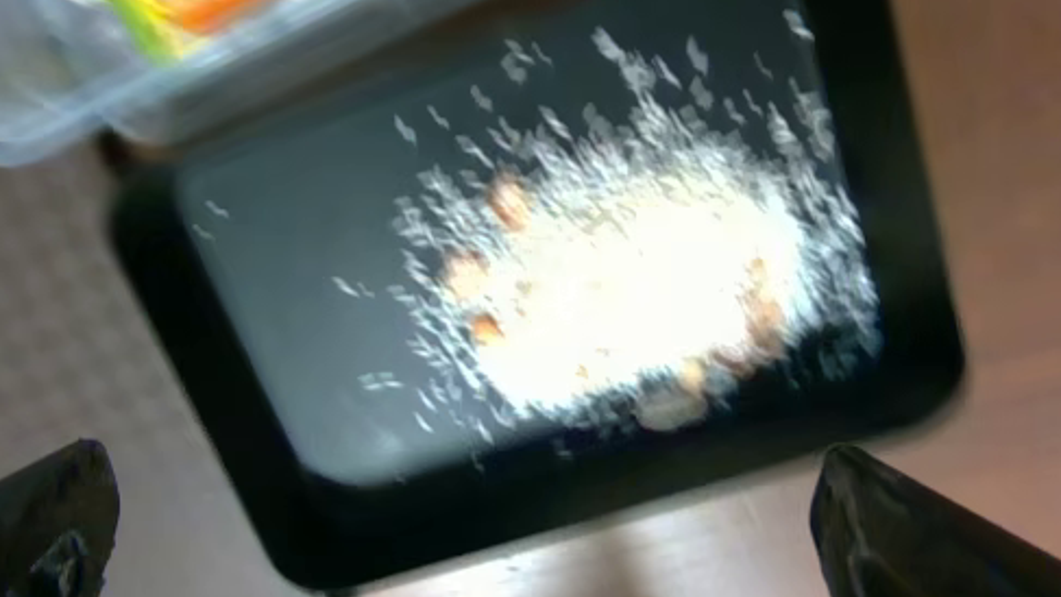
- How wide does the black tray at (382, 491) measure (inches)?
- 7.5 in
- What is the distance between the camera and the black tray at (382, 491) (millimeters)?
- 315 mm
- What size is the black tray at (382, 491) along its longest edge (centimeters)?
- 27.2 cm
